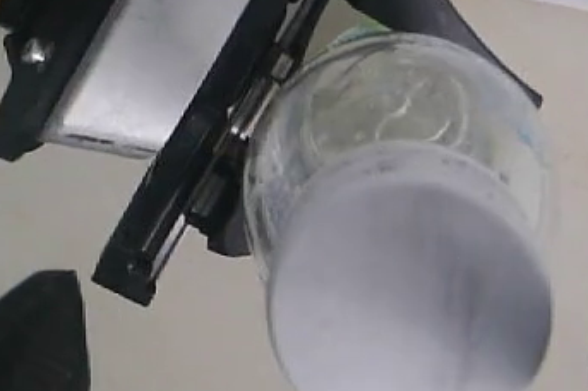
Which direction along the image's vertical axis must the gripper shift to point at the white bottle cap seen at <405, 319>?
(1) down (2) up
(2) up
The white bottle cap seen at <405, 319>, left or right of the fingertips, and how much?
right 0.6 centimetres
